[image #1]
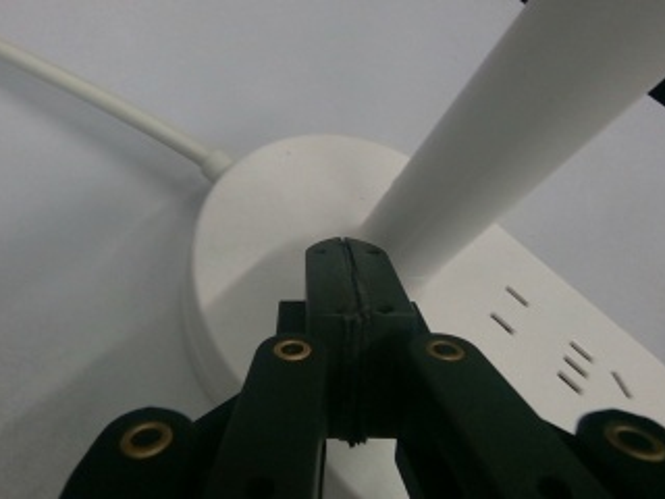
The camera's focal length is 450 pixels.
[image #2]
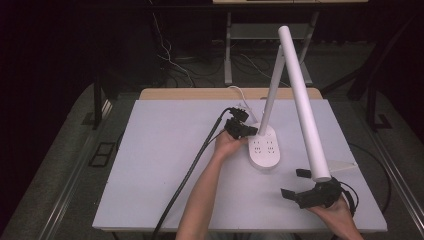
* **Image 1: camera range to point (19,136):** 0.14 m.
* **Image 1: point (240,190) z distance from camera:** 0.12 m.
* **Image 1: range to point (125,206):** 0.14 m.
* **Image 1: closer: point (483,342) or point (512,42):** Point (512,42).
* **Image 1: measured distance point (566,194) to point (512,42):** 0.18 m.
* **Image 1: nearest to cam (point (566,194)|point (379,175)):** Point (379,175).
